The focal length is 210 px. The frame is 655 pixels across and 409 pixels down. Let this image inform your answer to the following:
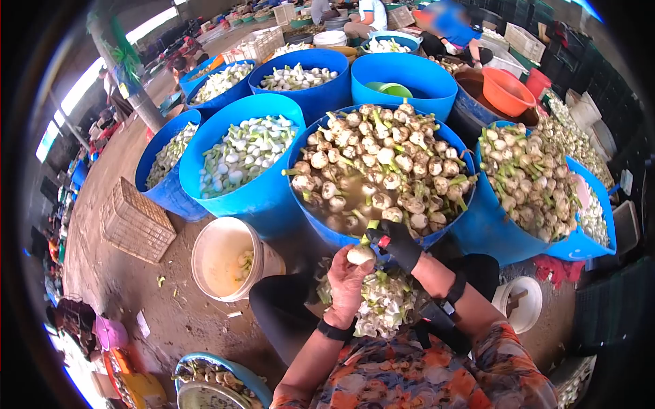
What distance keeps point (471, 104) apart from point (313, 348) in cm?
108.2

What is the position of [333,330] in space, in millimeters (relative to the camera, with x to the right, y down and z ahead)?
(-14, 213, 317)

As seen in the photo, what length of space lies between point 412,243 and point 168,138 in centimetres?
140.9

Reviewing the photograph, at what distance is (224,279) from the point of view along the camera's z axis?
2.453ft

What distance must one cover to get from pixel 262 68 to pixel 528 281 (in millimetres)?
1773

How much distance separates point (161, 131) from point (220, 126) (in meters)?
0.559

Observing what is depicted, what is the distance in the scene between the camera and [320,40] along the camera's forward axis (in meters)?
1.349

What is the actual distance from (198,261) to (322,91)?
86.1 cm

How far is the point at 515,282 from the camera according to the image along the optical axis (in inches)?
22.29

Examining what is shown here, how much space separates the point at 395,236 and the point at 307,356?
10.45 inches

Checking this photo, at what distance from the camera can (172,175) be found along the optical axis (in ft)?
2.284

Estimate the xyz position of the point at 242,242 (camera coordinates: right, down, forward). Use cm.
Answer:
(-43.9, 15.5, 84.6)

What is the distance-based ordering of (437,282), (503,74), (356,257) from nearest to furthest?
(437,282), (356,257), (503,74)

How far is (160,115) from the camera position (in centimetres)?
104.7

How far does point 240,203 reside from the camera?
2.024ft

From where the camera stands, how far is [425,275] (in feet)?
1.082

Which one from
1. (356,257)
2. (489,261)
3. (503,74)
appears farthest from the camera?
(503,74)

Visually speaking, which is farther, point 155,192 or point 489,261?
point 155,192

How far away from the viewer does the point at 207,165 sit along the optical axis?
791 millimetres

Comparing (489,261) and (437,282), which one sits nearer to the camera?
(437,282)

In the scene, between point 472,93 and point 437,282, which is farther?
point 472,93

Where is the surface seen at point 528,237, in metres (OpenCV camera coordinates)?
(0.579, 0.093, 0.446)

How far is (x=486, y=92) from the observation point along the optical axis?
2.594 ft
